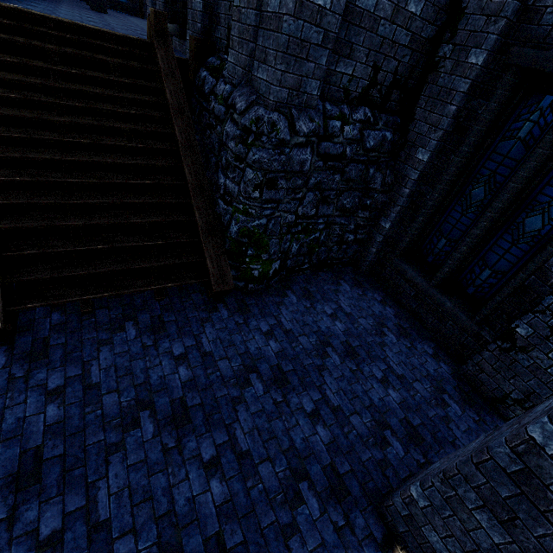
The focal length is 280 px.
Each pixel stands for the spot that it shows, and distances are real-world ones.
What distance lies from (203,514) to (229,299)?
315 centimetres

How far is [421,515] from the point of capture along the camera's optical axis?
8.97 ft

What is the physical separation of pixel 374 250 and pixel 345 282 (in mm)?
1038

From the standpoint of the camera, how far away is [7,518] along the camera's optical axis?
255cm

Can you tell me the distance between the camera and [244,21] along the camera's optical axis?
14.2 ft

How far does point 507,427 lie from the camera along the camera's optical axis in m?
2.37

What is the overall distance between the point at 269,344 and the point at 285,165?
117 inches

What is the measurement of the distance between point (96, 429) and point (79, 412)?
12.3 inches

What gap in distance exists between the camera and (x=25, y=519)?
8.42 ft

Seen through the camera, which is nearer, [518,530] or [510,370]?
[518,530]

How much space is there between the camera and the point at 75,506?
8.88 ft

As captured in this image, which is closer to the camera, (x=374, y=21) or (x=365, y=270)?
(x=374, y=21)

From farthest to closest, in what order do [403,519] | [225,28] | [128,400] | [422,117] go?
[225,28] → [422,117] → [128,400] → [403,519]

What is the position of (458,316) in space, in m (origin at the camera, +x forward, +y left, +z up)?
(5.22, -3.43, -0.76)

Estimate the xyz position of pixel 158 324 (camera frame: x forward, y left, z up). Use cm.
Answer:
(449, 191, -78)

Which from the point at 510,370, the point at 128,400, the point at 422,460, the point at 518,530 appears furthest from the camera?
the point at 510,370

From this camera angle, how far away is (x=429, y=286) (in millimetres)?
5629

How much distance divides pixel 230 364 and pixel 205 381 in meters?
0.46

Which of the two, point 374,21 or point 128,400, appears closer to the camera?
point 128,400

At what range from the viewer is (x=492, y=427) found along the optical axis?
178 inches

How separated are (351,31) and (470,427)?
6.40 metres

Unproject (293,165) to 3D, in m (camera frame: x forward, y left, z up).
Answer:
(4.55, -0.28, 1.83)

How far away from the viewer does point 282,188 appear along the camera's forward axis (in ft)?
15.6
